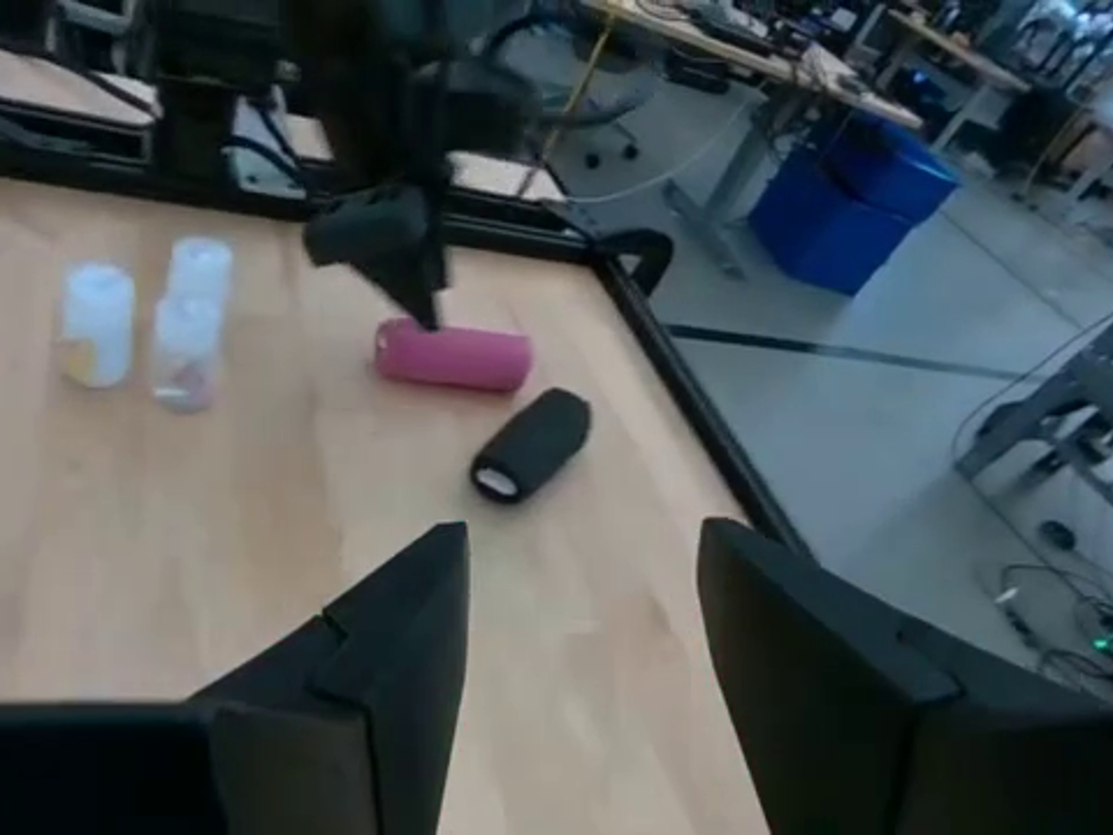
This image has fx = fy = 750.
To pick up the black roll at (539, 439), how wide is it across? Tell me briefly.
That'd be about 4.3 centimeters.
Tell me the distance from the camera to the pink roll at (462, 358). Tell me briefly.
Its depth is about 50.8 centimeters.
